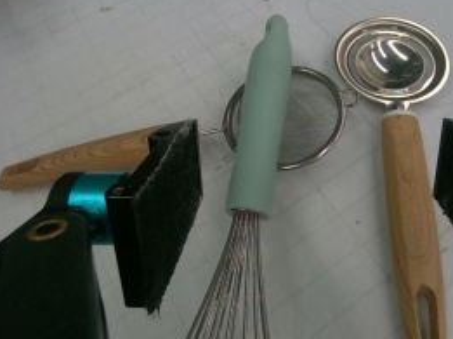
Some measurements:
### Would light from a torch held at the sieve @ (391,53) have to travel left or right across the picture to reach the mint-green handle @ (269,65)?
left

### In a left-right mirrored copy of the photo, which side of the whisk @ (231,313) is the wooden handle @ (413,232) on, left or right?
left

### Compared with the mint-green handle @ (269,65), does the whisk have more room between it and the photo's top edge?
yes

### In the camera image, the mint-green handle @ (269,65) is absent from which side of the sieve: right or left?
right

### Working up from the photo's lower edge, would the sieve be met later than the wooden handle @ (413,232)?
yes

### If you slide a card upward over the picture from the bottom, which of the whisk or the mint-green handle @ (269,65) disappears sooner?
the whisk

